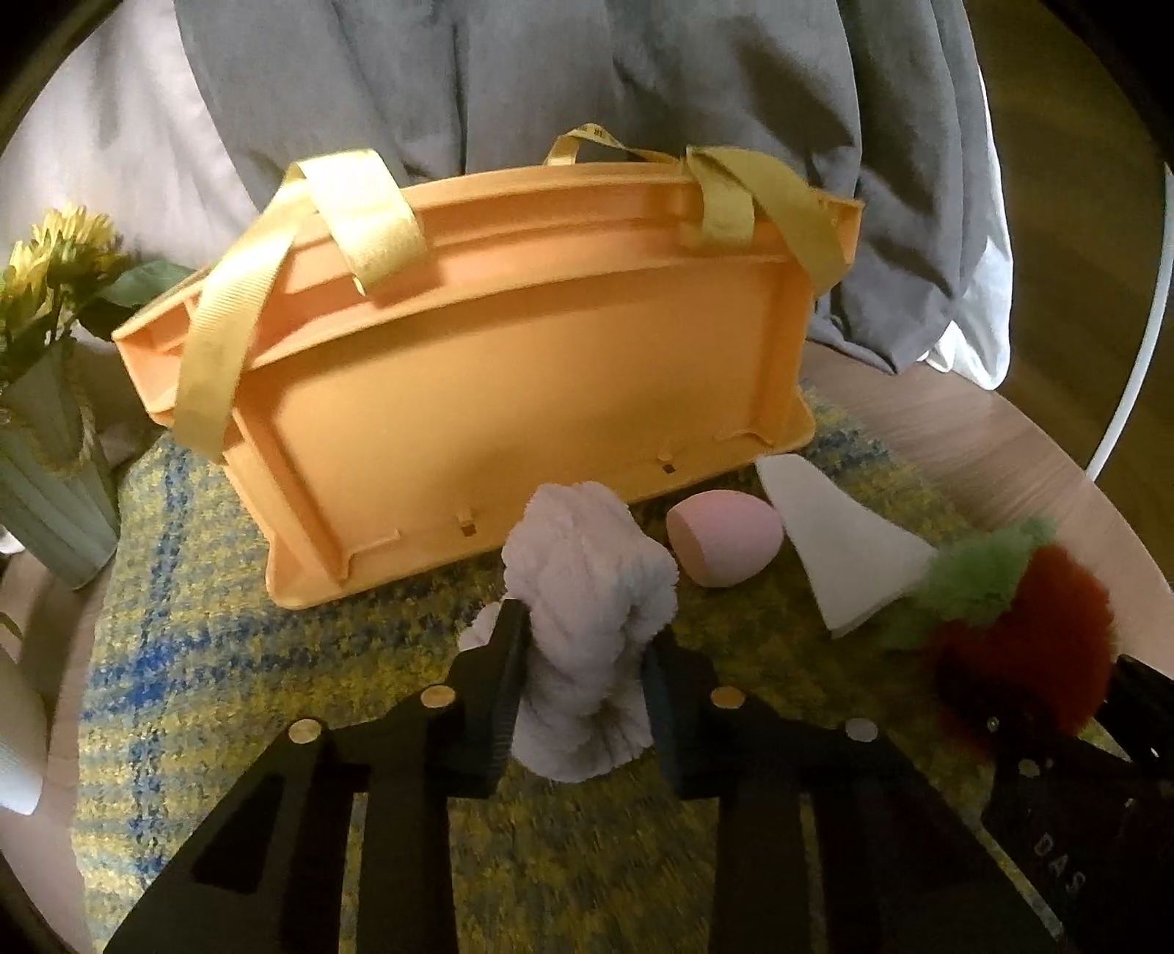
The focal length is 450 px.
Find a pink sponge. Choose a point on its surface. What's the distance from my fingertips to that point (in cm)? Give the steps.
Where the fingertips would meet: at (581, 617), depth ≈ 13.1 cm
Pink sponge: at (723, 534), depth ≈ 15.7 cm
Ahead = object depth - fingertip depth = 15.7 - 13.1 = 2.6 cm
Right of the fingertips ≈ 5.1 cm
Down from the fingertips ≈ -2.2 cm
Straight-line distance = √(ahead² + right² + down²) = √(2.6² + 5.1² + (-2.2)²) = 6.1 cm
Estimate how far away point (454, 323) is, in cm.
12.7
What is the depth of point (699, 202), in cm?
11.5
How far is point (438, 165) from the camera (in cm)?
26.8
